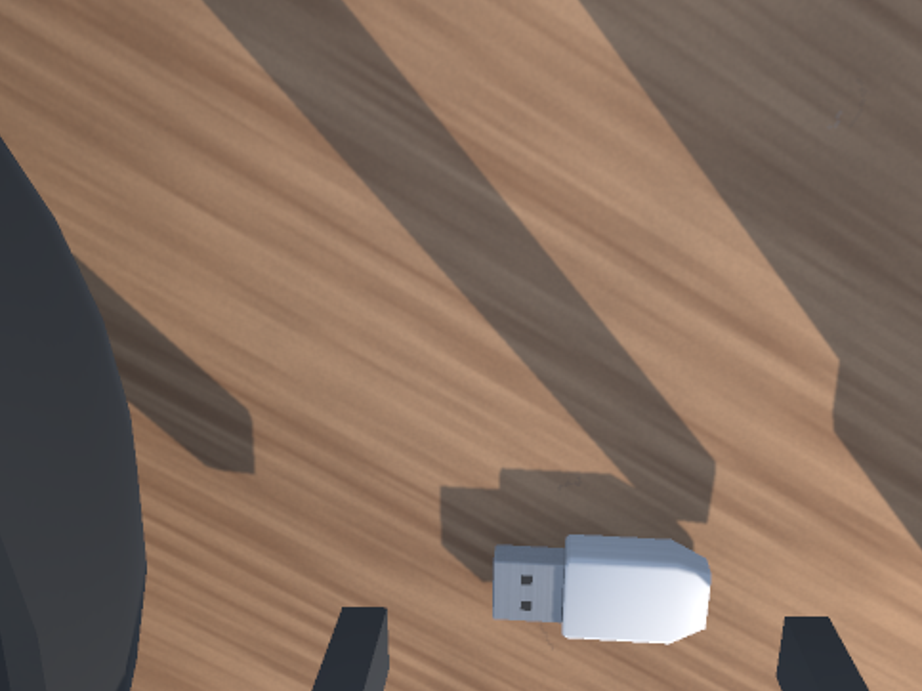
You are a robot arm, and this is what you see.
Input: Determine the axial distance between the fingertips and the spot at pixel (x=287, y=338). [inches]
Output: Approx. 0.5 inches.
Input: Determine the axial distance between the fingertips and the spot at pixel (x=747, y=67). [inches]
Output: Approx. 0.4 inches.
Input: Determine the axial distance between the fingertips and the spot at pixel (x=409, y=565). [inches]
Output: Approx. 0.5 inches.
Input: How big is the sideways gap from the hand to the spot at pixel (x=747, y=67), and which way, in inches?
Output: Around 0.8 inches right.
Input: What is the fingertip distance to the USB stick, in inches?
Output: The USB stick is 0.3 inches away.
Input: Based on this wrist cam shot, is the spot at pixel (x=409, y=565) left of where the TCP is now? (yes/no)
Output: Yes.
